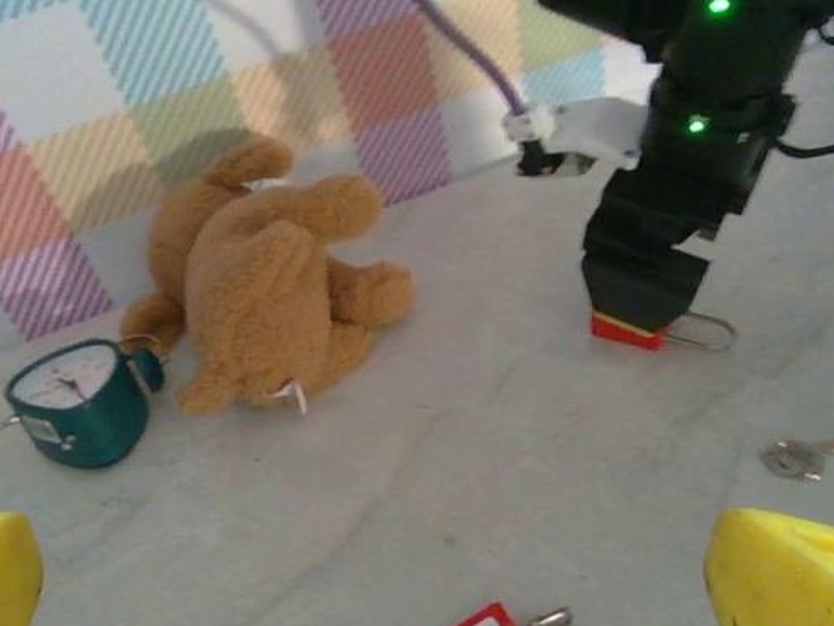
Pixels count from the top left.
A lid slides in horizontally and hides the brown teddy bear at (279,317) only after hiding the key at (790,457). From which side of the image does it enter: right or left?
Right
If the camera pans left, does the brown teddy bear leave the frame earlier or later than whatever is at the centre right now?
Later
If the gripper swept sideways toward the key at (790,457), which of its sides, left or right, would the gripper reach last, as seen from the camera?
Right
